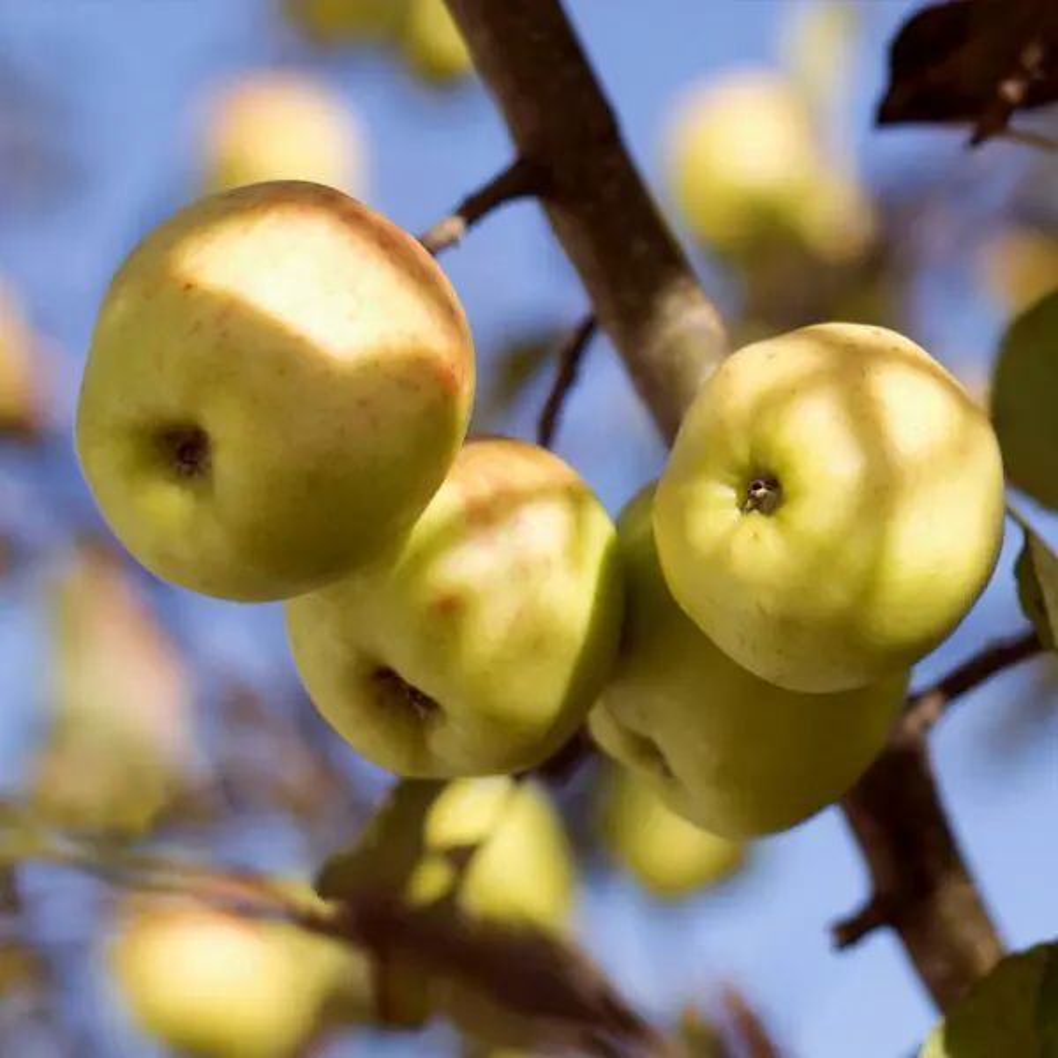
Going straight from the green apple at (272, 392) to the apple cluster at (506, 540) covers 6 cm.
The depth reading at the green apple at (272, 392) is 46 cm.
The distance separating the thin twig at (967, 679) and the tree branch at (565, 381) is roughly 10 cm.
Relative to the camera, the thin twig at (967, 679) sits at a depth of 55 cm.
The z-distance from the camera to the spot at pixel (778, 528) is 47 cm.
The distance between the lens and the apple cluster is 50 cm.
